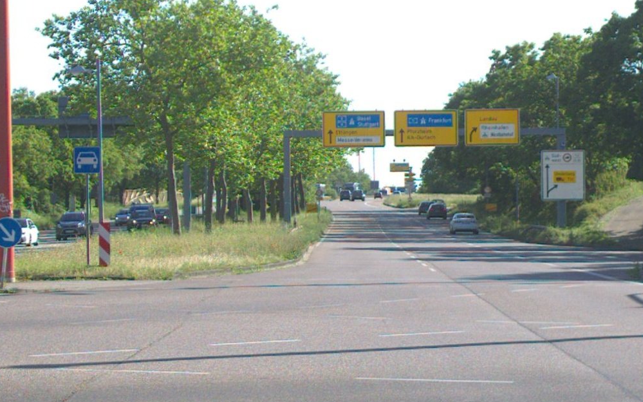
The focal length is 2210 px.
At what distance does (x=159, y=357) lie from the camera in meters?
23.2

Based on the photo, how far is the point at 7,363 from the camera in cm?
2212

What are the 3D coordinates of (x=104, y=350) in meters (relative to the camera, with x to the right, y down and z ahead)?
(-2.41, 1.66, 24.48)

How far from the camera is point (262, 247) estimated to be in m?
61.2

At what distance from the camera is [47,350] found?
80.4 ft

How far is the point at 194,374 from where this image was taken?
2054cm

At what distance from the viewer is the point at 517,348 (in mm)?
24981

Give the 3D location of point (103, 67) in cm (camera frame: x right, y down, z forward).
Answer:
(-698, -424, 7065)

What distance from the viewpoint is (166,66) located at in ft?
259

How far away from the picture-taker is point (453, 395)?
1856cm

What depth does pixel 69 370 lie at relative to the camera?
2119cm

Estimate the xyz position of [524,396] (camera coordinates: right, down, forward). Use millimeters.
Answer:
(1717, 1638, 18591)

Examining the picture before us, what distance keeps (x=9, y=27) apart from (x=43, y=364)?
2681cm
